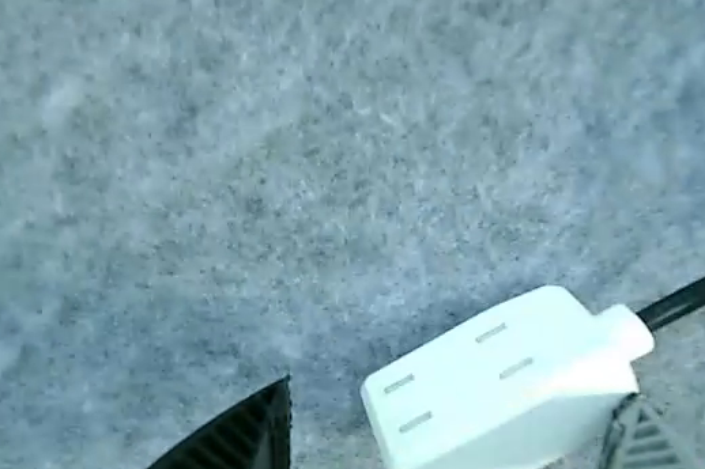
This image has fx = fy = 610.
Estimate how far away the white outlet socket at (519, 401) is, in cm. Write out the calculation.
True size ≈ 3.4 cm
Edges: (473, 316), (552, 461)
Size in the image = sqrt((552 - 473)^2 + (461 - 316)^2) = 165 px
Distance from the camera = focal length * true size / size in the image = 610 * 3.4 / 165 = 12.6 cm
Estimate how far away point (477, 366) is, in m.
0.127
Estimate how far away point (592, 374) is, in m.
0.117
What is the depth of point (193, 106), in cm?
12.5
